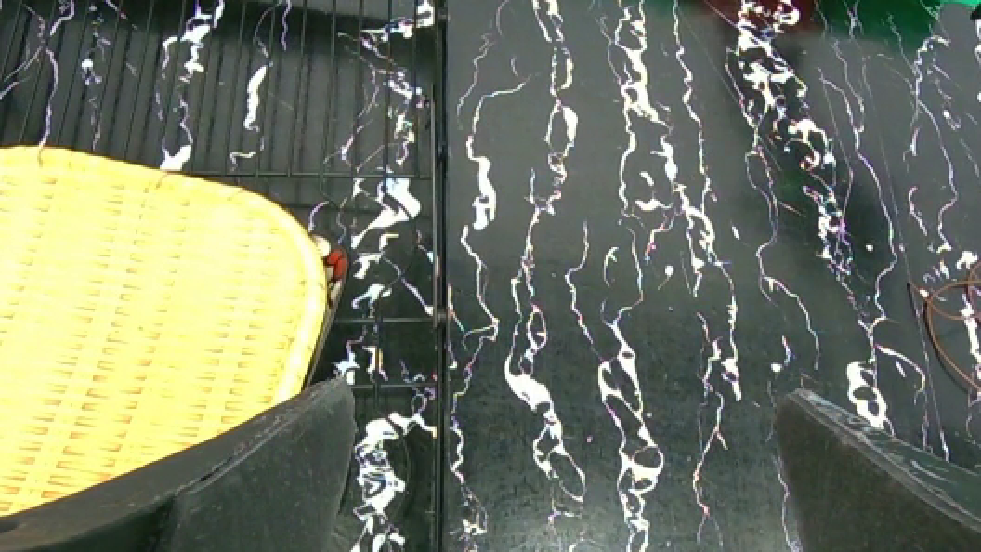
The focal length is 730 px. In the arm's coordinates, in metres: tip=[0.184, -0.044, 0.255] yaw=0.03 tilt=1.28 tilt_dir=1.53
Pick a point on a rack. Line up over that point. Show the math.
Rack: at (288, 86)
Where the gripper would land: (463, 534)
Error right in the picture ≈ -0.126 m
Error up in the picture ≈ 0.264 m
Picture right, in the arm's axes = (cos(yaw), sin(yaw)) = (cos(0.03), sin(0.03)) = (1.000, 0.030)
Picture up, in the arm's axes = (-sin(yaw), cos(yaw)) = (-0.030, 1.000)
Move = error right * picture right + error up * picture up = -0.126 * (1.000, 0.030) + 0.264 * (-0.030, 1.000) = (-0.134, 0.260) m
Target = tip + move = (0.184, -0.044) + (-0.134, 0.260) = (0.050, 0.216) m
Distance to move = sqrt((-0.134)^2 + 0.260^2) = 0.292 m
Lined up to begin with (within 0.02 m)? 0.292 >= 0.02, so no
